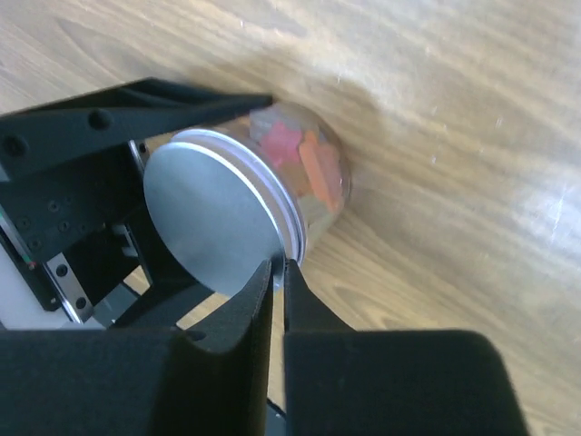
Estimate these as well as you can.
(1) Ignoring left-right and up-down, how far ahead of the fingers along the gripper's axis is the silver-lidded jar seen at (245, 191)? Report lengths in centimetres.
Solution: 1.4 centimetres along the approach axis.
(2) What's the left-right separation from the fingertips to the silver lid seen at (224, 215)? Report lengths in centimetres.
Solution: 2.2 centimetres to the left to line up with the silver lid seen at (224, 215).
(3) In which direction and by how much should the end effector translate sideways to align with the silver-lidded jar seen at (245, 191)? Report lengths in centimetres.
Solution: It comes to 1.2 centimetres to the left.
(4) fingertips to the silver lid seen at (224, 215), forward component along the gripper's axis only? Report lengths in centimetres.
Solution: Around 1.6 centimetres to go.
